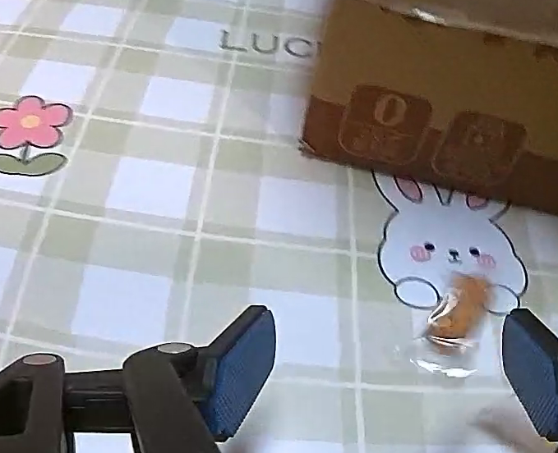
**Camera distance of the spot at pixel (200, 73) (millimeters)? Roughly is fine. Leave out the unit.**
320

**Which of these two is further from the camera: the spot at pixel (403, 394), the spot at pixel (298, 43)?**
spot at pixel (298, 43)

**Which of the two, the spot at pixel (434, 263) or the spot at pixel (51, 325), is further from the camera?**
spot at pixel (434, 263)

